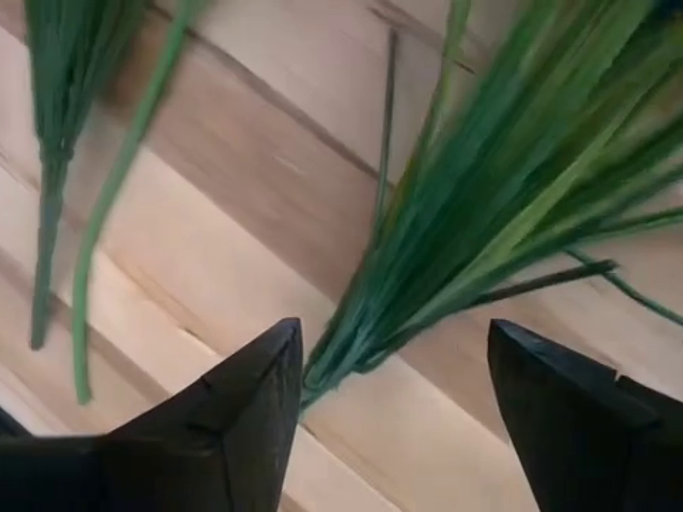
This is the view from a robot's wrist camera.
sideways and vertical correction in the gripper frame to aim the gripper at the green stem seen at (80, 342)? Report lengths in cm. 13.2 left and 4.9 down
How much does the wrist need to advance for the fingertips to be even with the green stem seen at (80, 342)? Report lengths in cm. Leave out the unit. 7.7
